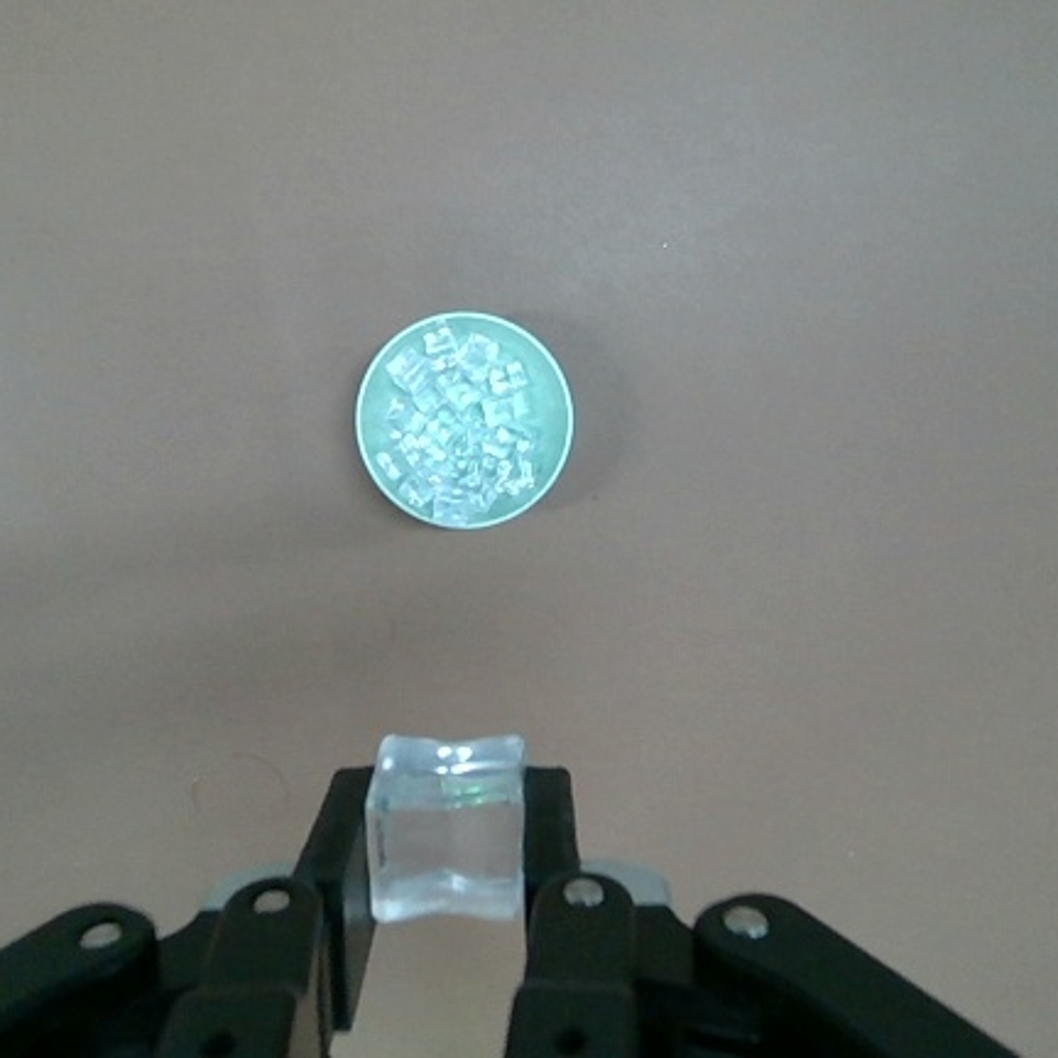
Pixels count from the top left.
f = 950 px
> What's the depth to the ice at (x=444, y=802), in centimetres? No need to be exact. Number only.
14
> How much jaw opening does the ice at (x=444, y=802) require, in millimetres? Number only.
23
